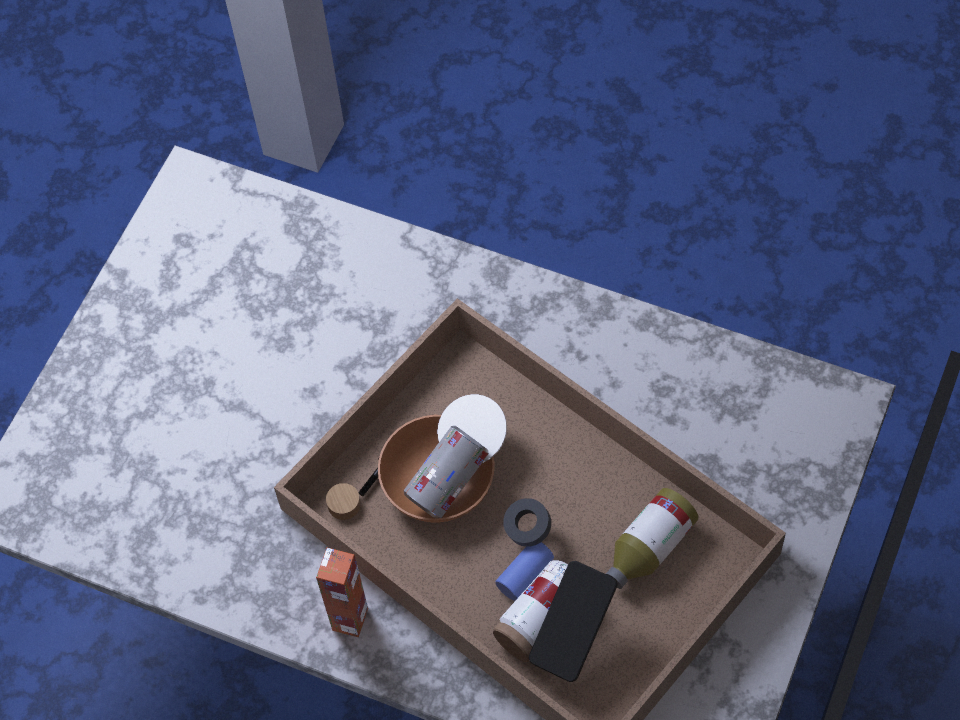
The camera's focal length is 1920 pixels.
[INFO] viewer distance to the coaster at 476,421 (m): 2.76
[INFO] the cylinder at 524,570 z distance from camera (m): 2.68
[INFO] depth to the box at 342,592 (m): 2.55
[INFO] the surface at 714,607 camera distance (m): 2.69
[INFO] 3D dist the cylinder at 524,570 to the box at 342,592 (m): 0.28
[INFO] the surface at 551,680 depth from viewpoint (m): 2.65
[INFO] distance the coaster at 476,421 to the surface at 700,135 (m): 1.47
